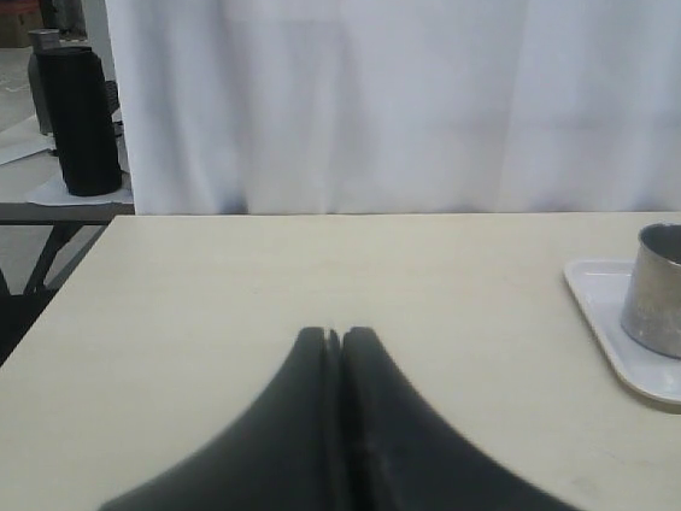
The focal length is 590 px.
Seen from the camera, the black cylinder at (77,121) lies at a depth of 28.8 inches.
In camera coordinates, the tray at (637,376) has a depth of 17.3 inches.
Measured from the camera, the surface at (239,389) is 16.9 inches away.
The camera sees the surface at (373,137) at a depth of 25.6 inches.
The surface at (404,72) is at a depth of 24.2 inches.
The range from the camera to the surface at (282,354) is 18.3 inches.
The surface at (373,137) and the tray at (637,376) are 13.9 inches apart.
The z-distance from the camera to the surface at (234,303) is 20.9 inches.
